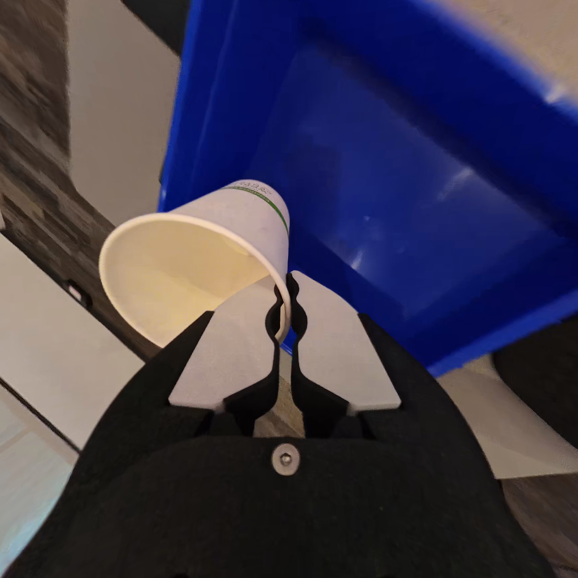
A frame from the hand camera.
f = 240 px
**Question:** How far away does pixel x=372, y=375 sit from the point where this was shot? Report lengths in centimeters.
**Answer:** Approximately 7.2cm

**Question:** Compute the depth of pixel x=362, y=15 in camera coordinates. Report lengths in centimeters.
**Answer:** Approximately 13.1cm

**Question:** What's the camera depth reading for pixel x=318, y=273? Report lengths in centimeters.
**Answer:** Approximately 28.8cm

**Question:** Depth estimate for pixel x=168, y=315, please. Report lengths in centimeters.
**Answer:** Approximately 14.2cm

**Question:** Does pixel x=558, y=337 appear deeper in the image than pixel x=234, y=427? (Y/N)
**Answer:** Y

